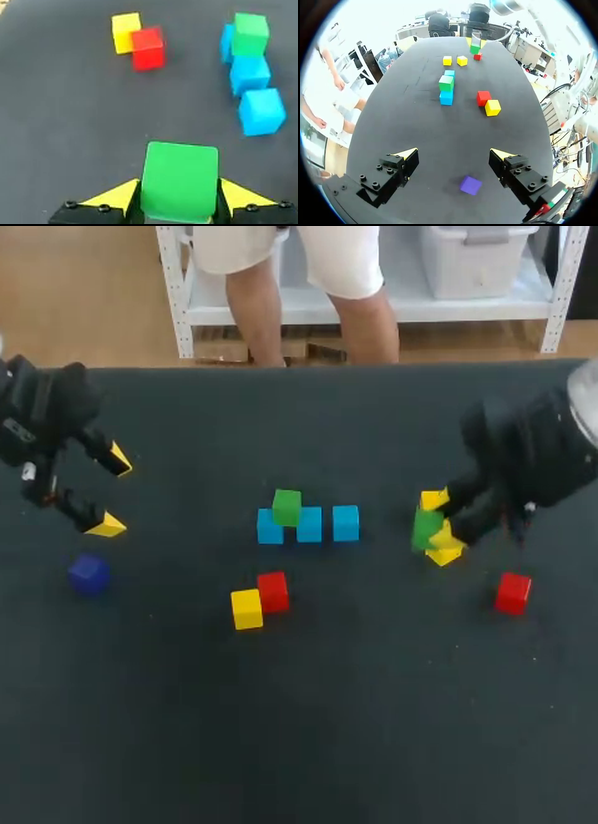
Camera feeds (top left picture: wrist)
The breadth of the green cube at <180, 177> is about three centimetres.
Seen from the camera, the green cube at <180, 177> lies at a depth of nine centimetres.
